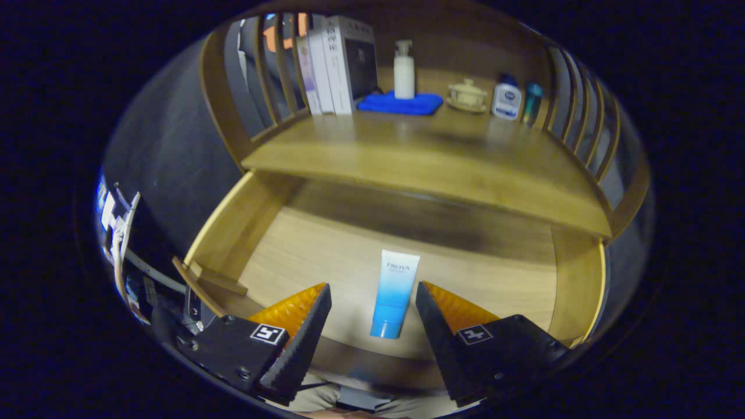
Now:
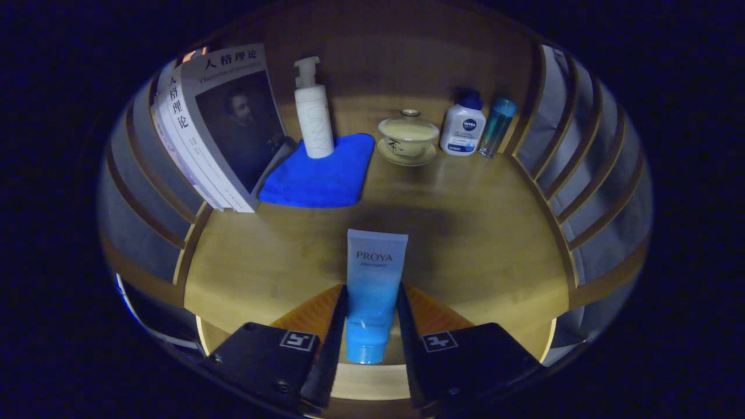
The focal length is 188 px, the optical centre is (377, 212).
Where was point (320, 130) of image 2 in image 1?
[408, 81]
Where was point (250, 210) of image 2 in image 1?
[348, 112]
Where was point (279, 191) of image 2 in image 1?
[375, 104]
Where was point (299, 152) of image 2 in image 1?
[390, 95]
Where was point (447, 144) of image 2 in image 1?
[495, 108]
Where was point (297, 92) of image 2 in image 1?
[395, 58]
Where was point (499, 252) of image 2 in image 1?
[531, 157]
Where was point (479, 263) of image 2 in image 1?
[516, 155]
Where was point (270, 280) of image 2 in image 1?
[356, 135]
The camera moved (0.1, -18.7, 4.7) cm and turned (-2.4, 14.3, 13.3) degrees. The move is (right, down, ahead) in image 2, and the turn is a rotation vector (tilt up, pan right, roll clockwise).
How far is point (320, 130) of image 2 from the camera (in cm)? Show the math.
In image 1: (408, 81)
Lens distortion: too large to triangulate
Depth by eye ~ 22.6 cm
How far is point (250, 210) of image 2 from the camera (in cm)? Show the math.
In image 1: (348, 112)
Lens distortion: too large to triangulate
Depth by eye ~ 20.8 cm
